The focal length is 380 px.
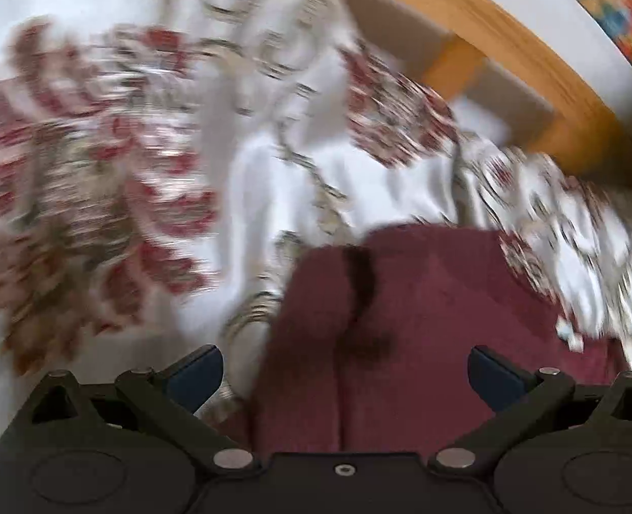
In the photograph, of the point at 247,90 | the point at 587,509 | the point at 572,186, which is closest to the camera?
the point at 587,509

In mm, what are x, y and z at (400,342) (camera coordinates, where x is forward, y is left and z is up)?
(213, -48, -50)

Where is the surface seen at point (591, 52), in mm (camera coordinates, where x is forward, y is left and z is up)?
(365, -372, 286)

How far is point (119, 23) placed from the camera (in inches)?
6.40

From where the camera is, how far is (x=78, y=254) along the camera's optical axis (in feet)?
0.487

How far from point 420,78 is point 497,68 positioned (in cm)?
9.5

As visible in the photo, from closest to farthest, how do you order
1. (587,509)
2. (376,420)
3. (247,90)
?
(587,509) < (376,420) < (247,90)

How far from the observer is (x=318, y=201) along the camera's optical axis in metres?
0.259

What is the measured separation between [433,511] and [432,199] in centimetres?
29.0

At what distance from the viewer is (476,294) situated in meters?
0.252

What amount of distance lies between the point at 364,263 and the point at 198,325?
0.342 feet

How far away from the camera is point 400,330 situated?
0.217m

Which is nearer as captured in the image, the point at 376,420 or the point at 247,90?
the point at 376,420

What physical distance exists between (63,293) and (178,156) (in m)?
0.097

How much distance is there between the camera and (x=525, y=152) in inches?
17.03

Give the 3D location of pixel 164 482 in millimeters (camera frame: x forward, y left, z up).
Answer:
(51, 26, -37)

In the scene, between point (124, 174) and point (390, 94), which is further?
point (390, 94)

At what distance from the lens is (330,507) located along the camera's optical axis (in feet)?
0.160

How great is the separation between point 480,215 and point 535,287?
0.079 metres

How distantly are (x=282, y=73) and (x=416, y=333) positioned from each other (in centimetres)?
21.1

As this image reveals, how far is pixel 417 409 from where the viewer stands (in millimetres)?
197

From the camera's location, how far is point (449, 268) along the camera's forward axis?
25.2 cm

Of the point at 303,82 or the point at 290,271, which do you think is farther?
the point at 303,82
